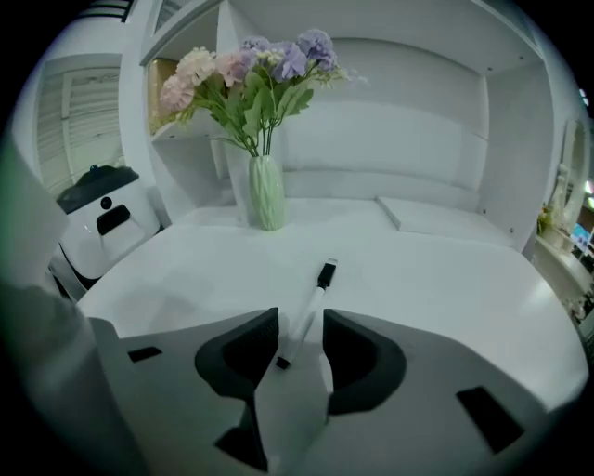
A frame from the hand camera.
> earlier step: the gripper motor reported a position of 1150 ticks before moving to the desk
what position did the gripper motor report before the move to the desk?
1150 ticks
> What's the camera's distance to the black cap at (327, 275)?
Approximately 6.0 in.
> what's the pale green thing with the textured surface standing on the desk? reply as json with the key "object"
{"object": "vase"}
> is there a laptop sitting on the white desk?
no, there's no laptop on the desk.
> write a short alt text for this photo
a wrist camera view of a gripper over a white desk, with a marker between its jaws and a vase of flowers behind.
